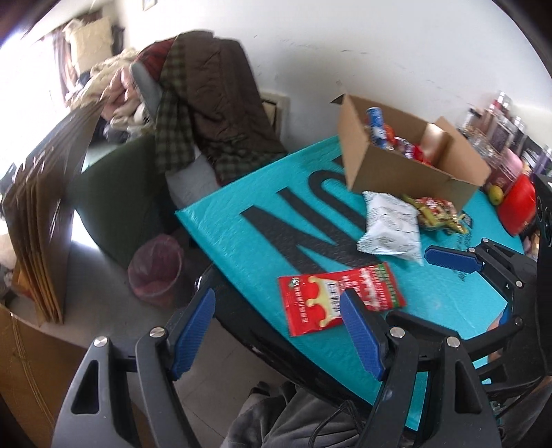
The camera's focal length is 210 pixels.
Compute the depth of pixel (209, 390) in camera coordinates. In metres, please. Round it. Roughly 0.67 m from the viewpoint.
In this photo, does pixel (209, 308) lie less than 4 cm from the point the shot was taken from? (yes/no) No
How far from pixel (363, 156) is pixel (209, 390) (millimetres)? Around 951 mm, point to point.
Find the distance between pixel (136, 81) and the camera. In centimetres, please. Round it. Maybe 39 cm.
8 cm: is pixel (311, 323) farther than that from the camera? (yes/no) Yes
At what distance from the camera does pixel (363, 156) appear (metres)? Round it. The depth is 0.24 m.
